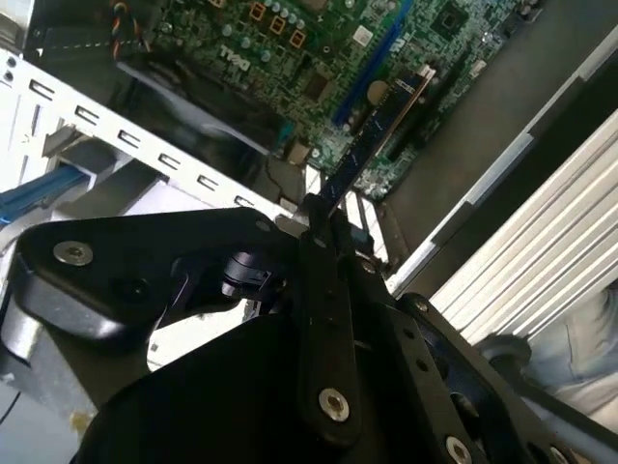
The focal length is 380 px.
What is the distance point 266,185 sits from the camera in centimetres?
23.6

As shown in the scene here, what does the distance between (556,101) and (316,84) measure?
193 mm

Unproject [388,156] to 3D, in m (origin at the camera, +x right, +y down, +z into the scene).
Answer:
(0.074, -0.070, 0.354)

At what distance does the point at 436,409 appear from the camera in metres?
0.070

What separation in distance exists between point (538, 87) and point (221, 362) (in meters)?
0.268

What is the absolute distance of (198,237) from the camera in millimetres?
93

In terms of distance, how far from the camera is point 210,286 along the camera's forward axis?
10.3 cm

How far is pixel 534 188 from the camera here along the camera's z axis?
0.669 feet

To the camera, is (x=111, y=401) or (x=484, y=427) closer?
(x=111, y=401)

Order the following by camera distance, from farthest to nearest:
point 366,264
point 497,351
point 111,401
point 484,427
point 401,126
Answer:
point 497,351 → point 401,126 → point 366,264 → point 484,427 → point 111,401

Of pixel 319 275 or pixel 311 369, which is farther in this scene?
pixel 319 275

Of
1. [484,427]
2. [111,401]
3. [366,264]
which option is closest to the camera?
[111,401]

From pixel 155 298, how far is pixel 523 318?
50.0 centimetres

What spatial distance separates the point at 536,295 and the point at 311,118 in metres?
0.337

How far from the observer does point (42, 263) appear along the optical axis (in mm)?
65

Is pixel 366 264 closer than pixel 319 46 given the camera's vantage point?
Yes

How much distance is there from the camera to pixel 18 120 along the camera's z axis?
36.1 cm

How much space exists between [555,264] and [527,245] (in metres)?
0.046

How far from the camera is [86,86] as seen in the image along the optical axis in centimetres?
19.8

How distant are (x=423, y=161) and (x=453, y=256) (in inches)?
5.58

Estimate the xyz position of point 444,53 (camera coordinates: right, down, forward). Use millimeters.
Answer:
(113, -148, 315)

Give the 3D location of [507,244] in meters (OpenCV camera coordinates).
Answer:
(0.218, 0.014, 0.415)

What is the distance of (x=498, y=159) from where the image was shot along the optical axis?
0.202m
